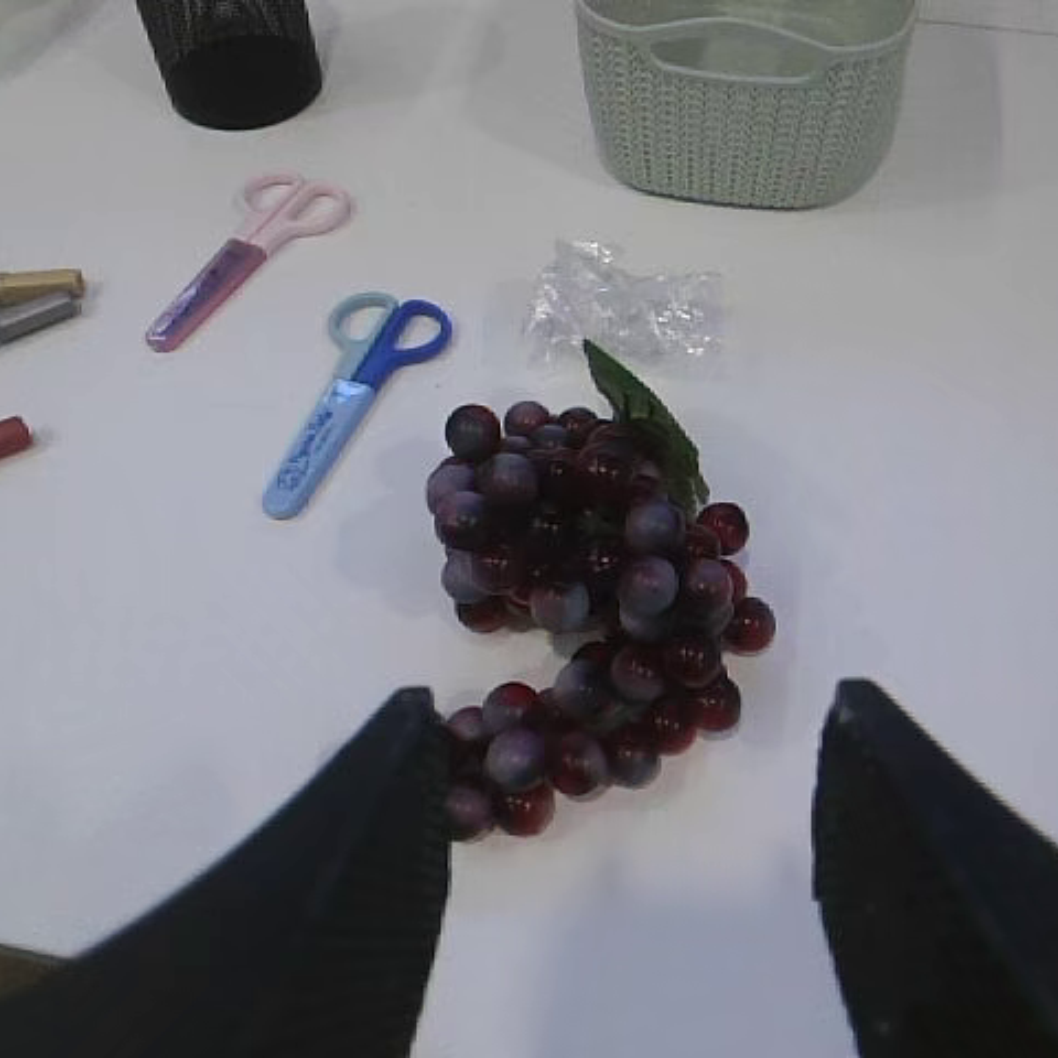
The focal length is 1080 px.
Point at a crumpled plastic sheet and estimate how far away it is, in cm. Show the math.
Location: (627, 303)
Edge pixels: (534, 295), (718, 311)
Apparent span = √((718 − 534)² + (311 − 295)²) = 185 px
Actual span ≈ 8.4 cm
Distance = focal length × actual span ÷ apparent span = 1080 × 8.4 ÷ 185 = 49.0 cm
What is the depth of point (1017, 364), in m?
0.468
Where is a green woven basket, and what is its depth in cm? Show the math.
Location: (746, 87)
Edge pixels: (589, 104), (900, 104)
Apparent span = 900 − 589 = 311 px
Actual span ≈ 14.2 cm
Distance = focal length × actual span ÷ apparent span = 1080 × 14.2 ÷ 311 = 49.3 cm
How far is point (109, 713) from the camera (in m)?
0.363
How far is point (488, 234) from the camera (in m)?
0.517
